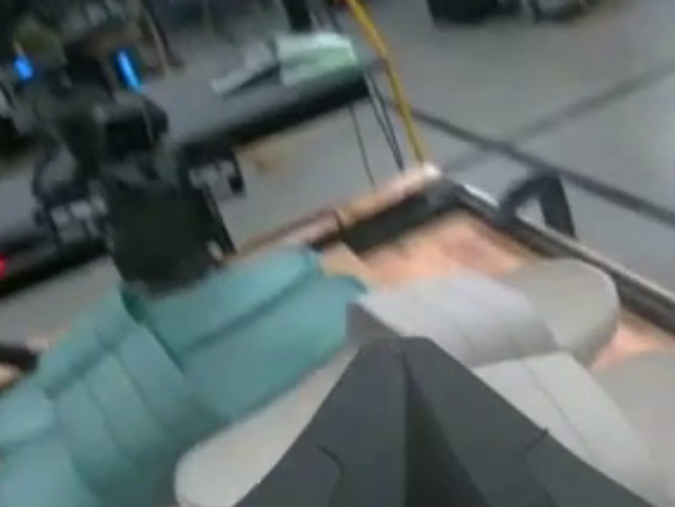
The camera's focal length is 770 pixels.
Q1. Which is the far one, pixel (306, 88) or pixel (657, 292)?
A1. pixel (306, 88)

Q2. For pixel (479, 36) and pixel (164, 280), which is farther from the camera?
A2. pixel (479, 36)

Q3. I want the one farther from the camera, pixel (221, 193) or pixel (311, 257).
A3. pixel (221, 193)

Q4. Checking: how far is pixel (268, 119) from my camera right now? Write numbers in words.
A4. forty-six inches

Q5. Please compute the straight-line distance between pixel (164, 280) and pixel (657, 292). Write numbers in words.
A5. seventeen inches

